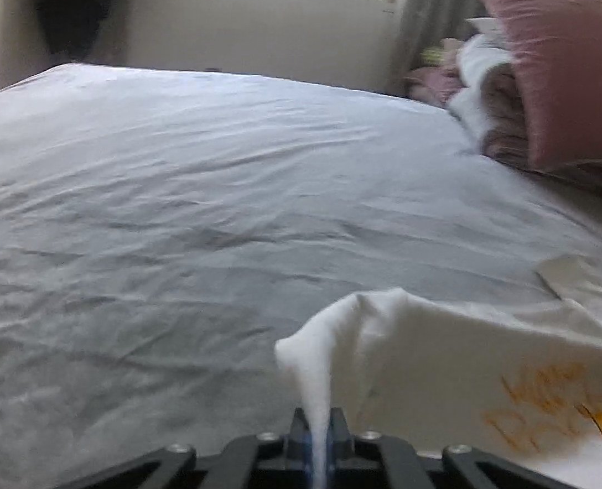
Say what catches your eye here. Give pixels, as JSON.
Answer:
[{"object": "sweatshirt", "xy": [459, 362]}]

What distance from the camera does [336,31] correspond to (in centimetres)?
215.5

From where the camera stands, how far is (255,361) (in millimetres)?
247

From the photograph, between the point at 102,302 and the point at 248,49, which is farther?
the point at 248,49

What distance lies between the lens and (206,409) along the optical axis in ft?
0.687

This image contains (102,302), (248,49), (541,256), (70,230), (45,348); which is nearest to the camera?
(45,348)

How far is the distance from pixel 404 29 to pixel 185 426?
2301 mm

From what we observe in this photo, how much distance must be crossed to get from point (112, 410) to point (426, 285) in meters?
0.275

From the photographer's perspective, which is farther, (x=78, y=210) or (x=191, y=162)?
(x=191, y=162)

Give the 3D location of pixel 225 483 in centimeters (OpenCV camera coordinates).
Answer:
(-1.6, 4.6, 7.0)

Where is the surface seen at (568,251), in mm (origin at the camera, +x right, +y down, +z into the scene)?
(372, -5, 491)

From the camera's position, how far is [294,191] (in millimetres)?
494

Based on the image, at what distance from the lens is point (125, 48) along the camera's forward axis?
216.9 centimetres

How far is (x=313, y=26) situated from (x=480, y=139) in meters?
1.619

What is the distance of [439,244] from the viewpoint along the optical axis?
43.1 centimetres

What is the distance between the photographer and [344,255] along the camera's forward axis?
37.8cm

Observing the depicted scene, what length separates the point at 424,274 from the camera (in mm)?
374

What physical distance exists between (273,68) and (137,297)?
2248mm
